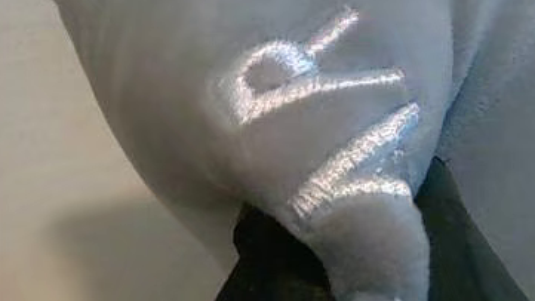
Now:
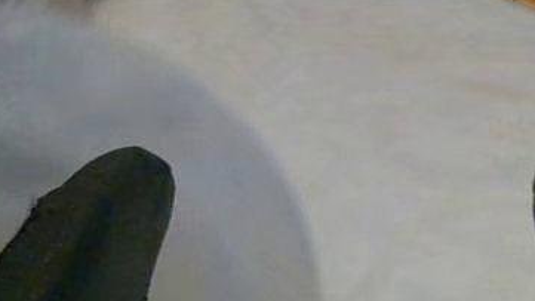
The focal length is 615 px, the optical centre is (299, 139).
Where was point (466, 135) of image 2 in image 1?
hidden
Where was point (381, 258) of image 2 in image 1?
hidden
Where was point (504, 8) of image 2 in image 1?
out of view
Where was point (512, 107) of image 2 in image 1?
hidden
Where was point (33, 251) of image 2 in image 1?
on the gripper
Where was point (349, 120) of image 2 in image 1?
hidden
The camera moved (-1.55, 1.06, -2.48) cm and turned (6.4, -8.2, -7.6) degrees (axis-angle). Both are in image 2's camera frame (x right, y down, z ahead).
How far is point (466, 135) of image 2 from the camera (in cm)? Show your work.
Match in image 1: hidden, so can't triangulate
Estimated depth: about 60.4 cm
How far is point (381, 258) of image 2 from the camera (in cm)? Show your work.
Match in image 1: hidden, so can't triangulate
Estimated depth: about 43.3 cm
